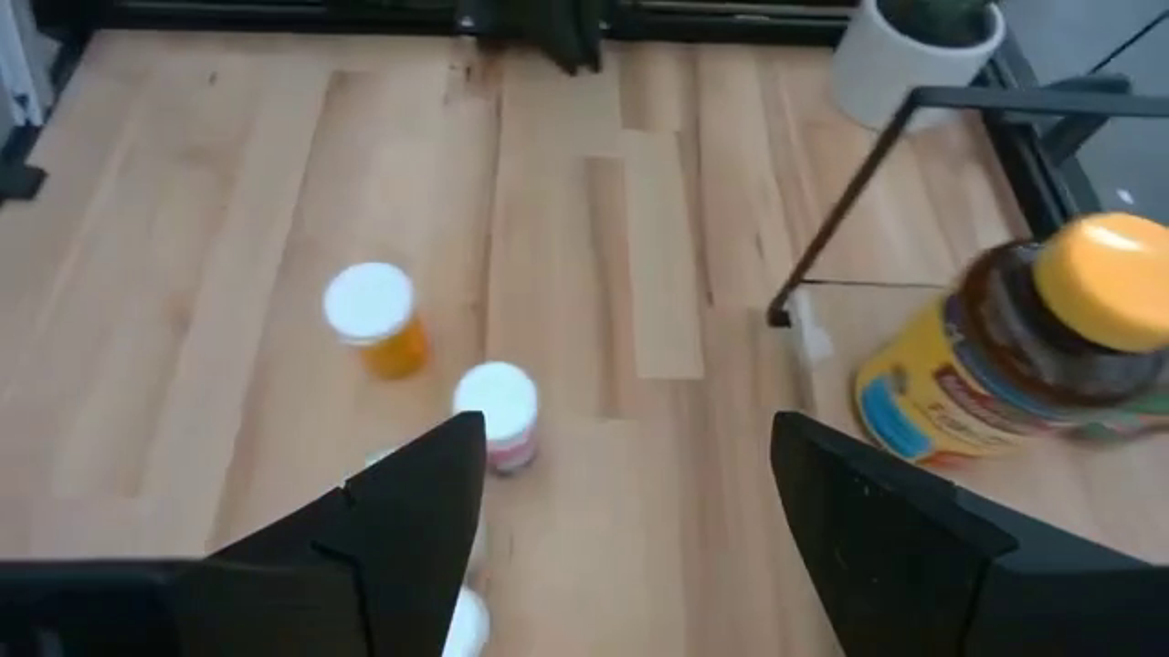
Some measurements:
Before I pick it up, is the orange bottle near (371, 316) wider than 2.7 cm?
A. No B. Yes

B.

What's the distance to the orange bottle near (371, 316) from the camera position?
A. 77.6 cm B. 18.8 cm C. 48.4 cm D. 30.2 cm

D.

